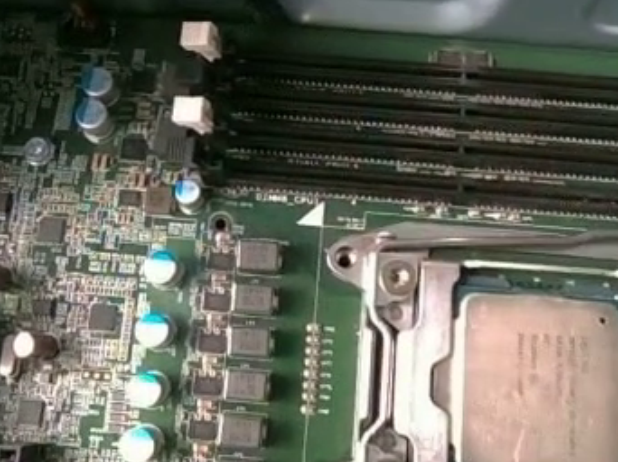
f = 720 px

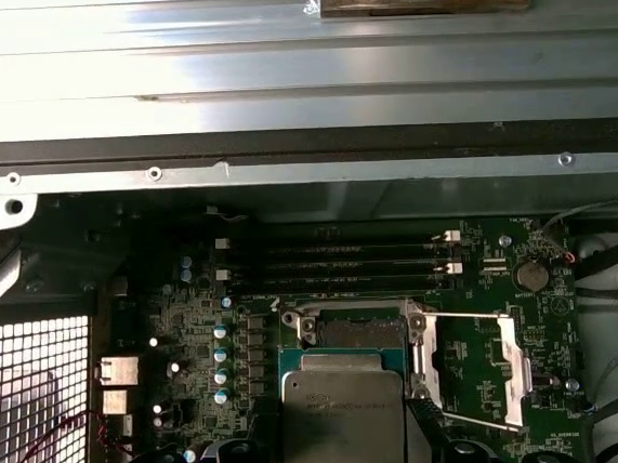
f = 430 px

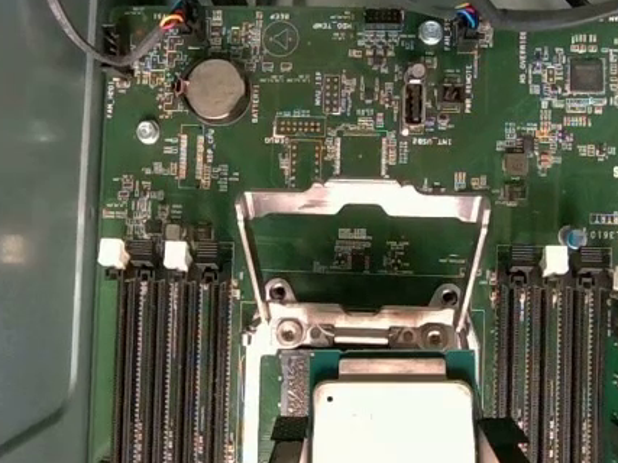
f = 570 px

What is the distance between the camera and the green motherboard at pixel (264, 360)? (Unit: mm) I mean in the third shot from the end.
174

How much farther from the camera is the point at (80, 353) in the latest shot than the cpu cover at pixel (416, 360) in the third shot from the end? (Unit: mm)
26

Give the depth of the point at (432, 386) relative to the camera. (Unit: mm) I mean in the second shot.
264

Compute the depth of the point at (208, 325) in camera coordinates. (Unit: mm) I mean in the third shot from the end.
176

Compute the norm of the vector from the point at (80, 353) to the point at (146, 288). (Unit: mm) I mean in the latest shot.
30

